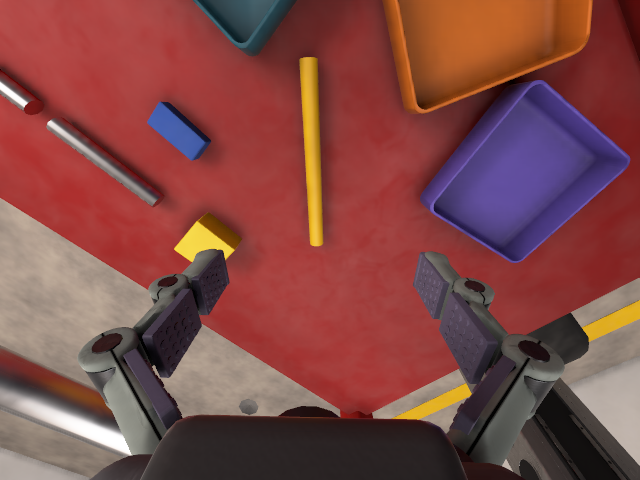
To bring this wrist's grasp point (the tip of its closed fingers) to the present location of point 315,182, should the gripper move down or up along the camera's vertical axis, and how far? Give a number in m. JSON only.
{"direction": "up", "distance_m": 0.074}

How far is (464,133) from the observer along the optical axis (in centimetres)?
24.4

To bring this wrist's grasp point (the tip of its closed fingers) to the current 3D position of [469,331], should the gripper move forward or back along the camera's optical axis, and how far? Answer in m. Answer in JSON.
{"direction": "back", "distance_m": 0.051}

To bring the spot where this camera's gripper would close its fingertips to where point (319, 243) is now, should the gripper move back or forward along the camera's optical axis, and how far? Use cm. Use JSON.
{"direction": "forward", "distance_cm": 14.7}

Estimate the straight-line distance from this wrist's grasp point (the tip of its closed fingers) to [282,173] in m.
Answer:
0.158

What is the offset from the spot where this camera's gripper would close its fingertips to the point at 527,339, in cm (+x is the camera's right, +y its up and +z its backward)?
(6.7, -1.7, 6.0)

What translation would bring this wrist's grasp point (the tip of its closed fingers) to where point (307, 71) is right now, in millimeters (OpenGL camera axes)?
(-11, 160, -71)

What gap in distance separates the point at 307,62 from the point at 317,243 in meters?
0.173

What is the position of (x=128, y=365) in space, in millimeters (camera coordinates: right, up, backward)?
(-59, -39, -75)

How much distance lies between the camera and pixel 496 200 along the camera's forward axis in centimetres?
27.1

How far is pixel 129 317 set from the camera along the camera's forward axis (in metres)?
1.495

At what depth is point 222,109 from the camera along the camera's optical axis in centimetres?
23.9

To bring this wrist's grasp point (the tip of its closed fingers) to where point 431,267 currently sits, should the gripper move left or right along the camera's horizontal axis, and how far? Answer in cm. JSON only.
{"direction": "right", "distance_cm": 5.4}

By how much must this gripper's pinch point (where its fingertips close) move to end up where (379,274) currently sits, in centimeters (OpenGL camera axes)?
(7.8, -3.0, -18.2)

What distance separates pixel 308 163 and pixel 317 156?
0.011 meters

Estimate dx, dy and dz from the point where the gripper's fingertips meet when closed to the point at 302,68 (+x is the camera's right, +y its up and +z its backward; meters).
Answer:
(-0.016, 0.163, -0.072)

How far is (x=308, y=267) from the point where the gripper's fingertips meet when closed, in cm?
18.2

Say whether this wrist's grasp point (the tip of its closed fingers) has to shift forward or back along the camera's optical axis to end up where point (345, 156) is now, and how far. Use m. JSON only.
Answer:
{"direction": "forward", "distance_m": 0.117}

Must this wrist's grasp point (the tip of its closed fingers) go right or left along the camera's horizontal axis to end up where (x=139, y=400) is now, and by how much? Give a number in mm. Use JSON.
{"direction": "left", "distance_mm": 47}
